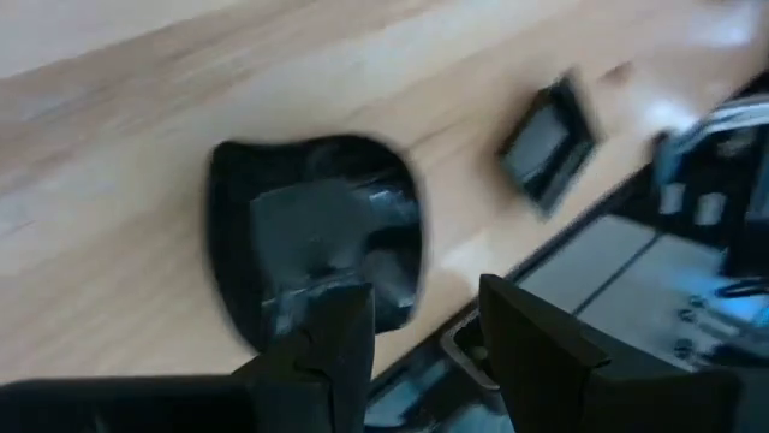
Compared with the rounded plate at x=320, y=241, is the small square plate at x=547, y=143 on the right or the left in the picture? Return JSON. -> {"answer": "right"}
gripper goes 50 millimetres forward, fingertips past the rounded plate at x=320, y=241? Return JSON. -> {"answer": true}
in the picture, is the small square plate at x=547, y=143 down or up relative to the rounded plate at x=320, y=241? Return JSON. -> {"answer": "up"}
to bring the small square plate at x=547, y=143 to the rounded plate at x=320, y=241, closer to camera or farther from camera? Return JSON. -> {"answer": "closer"}
